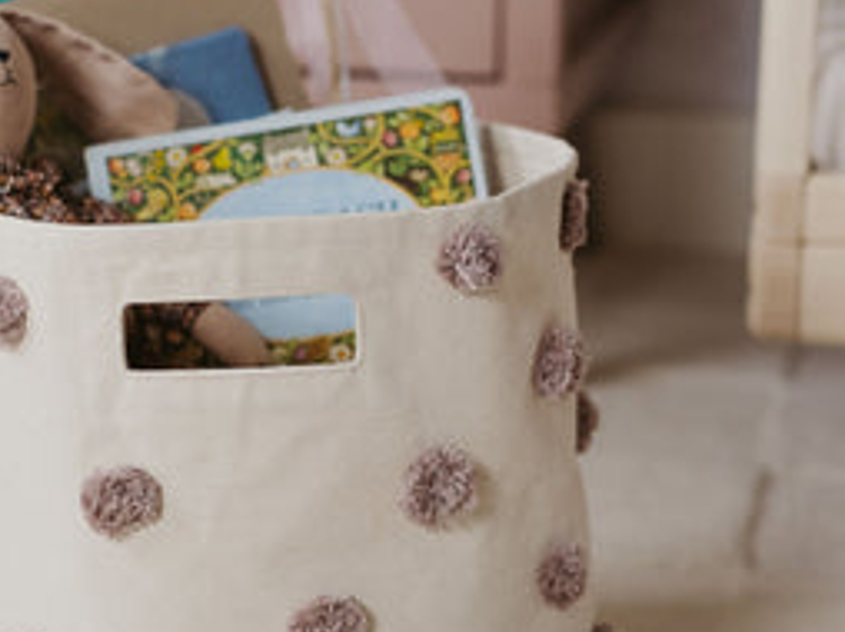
Input: depth from camera for the spot at (693, 563)
Use cm. Round it. Write numbers in words.
Output: one hundred sixty-four centimetres
Input: Estimate how far from the lens the cut-out handle on basket at (241, 334) is. Use cm. Round it. Write numbers in words.
Output: one hundred thirty-one centimetres
Input: Report the depth value at the yellow patterned book cover at (301, 161). Use cm. Round it. Write numbers in words.
Output: one hundred thirty-seven centimetres
Input: How far off is the cut-out handle on basket at (241, 334) from the spot at (693, 563)? Use cm. Round it. Write numbers in words.
Output: forty-three centimetres
Input: From the camera's point of view, is the spot at (550, 560) or the spot at (740, 563) farther away?
Output: the spot at (740, 563)
